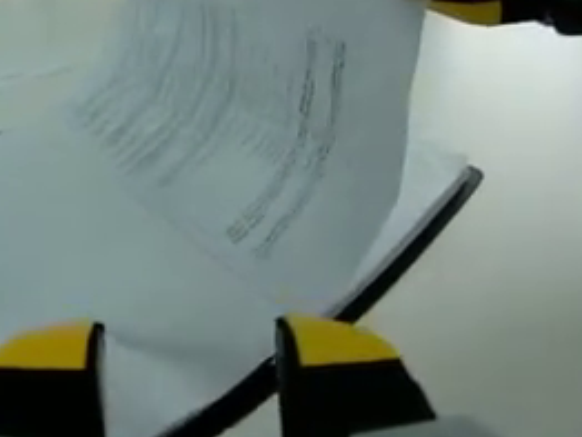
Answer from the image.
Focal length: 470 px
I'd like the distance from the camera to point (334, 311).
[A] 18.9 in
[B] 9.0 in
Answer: B
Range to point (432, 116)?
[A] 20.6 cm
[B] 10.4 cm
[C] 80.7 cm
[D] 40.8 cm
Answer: D
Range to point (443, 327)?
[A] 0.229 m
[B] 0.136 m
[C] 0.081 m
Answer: A
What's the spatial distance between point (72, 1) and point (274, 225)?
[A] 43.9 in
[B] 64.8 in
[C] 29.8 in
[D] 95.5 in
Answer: C
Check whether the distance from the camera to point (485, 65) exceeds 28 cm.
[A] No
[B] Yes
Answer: B
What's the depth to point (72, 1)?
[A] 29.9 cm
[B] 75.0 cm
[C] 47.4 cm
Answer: B
